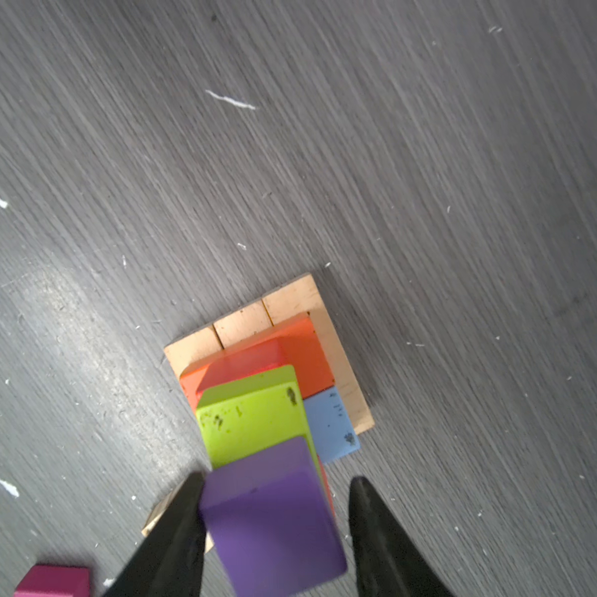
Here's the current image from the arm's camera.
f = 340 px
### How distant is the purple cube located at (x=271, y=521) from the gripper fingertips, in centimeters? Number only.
1.1

